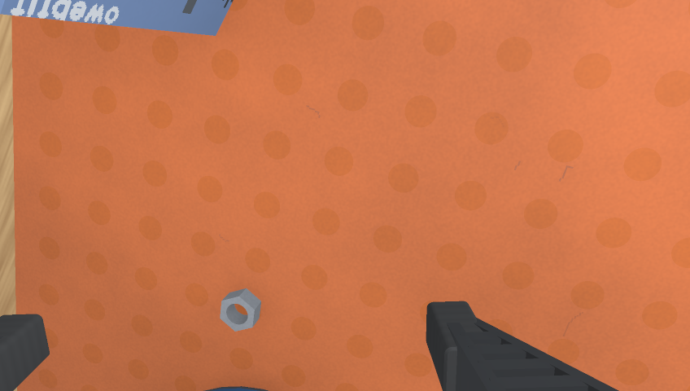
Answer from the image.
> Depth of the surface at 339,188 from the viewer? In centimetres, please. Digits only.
11.8
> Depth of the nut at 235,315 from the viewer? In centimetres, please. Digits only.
13.3
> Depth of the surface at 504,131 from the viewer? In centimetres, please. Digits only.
10.6
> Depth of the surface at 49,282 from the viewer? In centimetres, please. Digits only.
14.7
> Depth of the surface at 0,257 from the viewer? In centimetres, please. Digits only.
15.0
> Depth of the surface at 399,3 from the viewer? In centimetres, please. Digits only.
10.4
